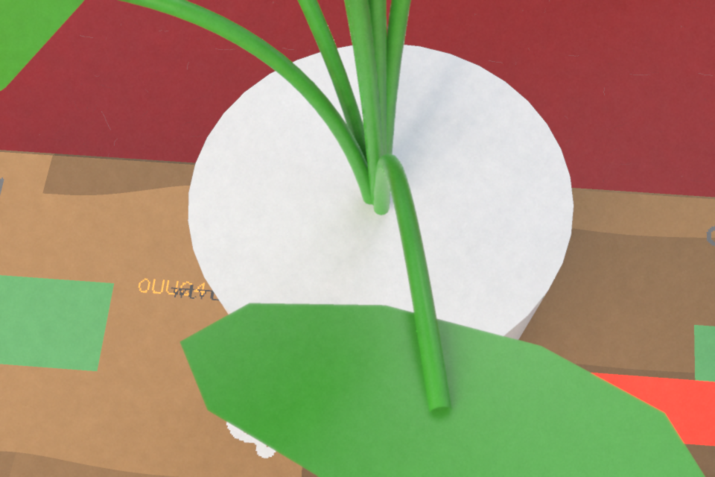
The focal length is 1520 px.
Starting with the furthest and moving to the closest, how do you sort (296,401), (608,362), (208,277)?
(608,362)
(208,277)
(296,401)

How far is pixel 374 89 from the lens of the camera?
0.329 m

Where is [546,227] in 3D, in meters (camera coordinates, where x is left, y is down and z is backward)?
(-0.046, -0.003, -0.375)

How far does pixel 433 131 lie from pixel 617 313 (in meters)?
0.104

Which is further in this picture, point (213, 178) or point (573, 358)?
point (573, 358)

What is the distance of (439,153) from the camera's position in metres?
0.386

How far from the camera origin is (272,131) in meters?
0.391

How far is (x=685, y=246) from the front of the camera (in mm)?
470

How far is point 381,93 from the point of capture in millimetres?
334

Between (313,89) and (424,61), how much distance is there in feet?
0.220

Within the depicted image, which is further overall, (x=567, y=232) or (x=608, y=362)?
(x=608, y=362)

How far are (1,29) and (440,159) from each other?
116 millimetres

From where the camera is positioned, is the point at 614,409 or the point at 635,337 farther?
the point at 635,337

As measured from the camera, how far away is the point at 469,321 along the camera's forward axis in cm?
36.3

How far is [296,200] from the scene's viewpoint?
0.380m

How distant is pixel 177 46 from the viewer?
1.550 metres

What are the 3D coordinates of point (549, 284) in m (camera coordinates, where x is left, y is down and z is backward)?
(-0.046, 0.011, -0.367)

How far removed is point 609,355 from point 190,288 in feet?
0.421

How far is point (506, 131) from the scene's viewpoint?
0.389 m

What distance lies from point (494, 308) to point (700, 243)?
0.425 feet

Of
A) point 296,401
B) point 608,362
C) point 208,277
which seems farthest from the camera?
point 608,362

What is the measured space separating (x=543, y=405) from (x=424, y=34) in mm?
1307

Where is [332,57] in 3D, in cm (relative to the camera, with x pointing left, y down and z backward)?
(0.6, -4.2, -34.9)
